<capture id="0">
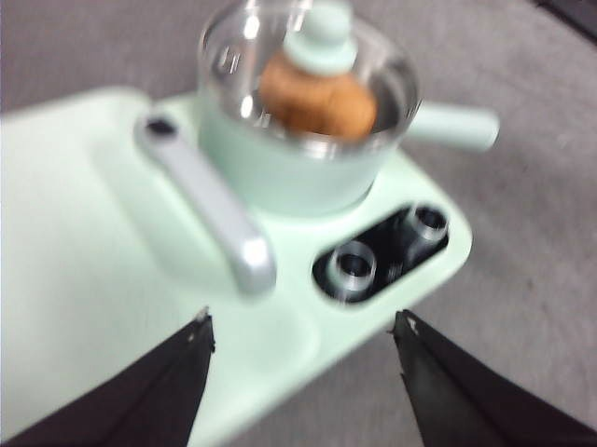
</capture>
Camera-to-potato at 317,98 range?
297 millimetres
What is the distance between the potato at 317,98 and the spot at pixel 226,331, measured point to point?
169 millimetres
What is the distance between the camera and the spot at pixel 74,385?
210 millimetres
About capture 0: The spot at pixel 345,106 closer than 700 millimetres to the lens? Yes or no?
yes
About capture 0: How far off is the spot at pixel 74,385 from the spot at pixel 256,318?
96 millimetres
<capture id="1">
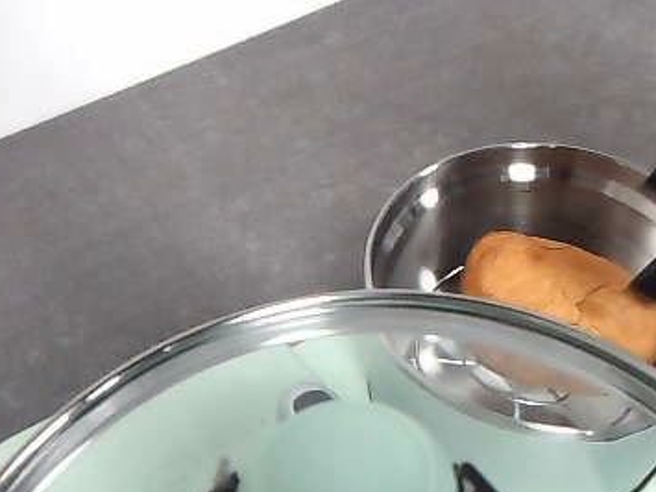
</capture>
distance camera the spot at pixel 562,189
407 millimetres
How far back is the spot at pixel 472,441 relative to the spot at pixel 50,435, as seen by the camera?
163 millimetres
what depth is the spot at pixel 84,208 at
594 millimetres
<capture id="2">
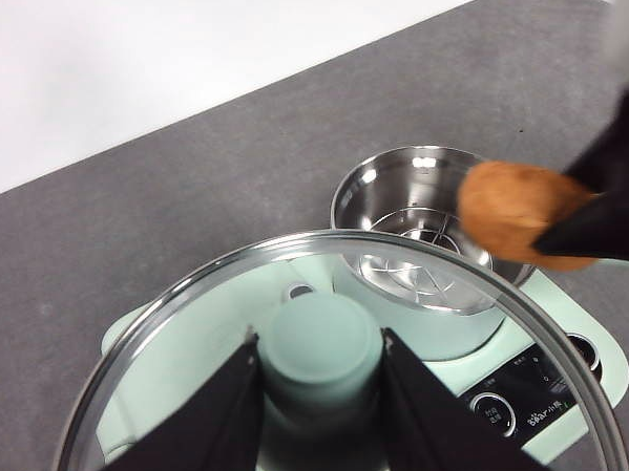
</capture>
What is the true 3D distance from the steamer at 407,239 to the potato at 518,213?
77 millimetres
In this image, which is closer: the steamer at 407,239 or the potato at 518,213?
the steamer
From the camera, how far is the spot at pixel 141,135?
644 millimetres
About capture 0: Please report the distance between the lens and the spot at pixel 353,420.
314 millimetres
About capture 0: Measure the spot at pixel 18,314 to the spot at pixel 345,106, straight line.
235 millimetres
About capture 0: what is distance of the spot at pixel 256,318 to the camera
247 millimetres
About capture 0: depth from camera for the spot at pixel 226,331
240 millimetres
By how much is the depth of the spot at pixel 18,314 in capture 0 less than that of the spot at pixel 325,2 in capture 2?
441 millimetres
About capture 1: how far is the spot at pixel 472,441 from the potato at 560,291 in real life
81 millimetres
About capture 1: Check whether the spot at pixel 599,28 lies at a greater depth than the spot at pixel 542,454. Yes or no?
yes
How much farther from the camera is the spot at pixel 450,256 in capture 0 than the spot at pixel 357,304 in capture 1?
156 millimetres
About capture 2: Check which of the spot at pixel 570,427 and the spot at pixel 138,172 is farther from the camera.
the spot at pixel 138,172
